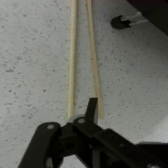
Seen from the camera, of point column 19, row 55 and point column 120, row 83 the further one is point column 120, row 83.
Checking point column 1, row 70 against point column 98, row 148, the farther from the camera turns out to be point column 1, row 70.
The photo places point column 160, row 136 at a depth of 10.9 inches.
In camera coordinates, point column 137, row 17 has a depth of 6.9 inches.
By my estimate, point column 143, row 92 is 9.7 inches from the camera.
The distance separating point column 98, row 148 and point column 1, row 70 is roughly 4.7 inches.
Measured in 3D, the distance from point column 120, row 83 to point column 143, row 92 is 1.9 inches.
